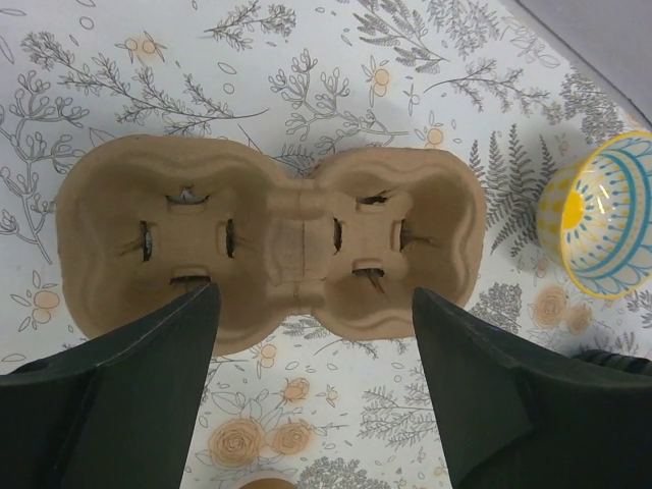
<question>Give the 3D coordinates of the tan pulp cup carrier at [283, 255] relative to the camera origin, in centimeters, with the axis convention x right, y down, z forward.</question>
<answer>(-1.7, 0.3, 20.1)</answer>
